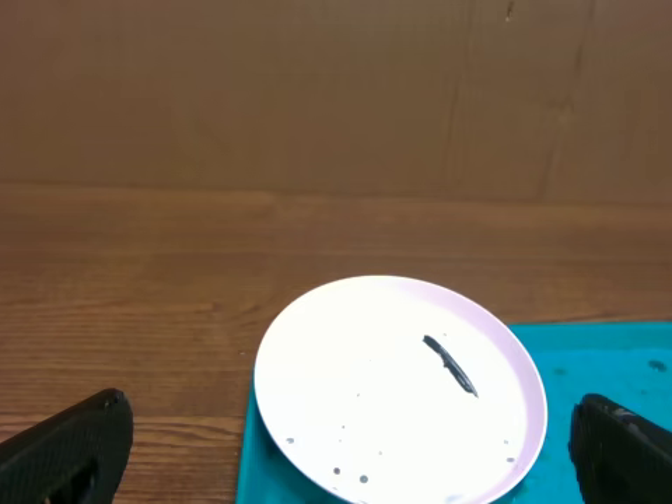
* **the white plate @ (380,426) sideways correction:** Right by 0.018 m.
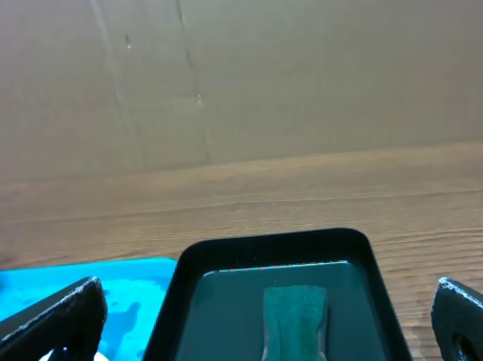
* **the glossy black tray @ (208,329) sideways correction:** Left by 0.053 m.
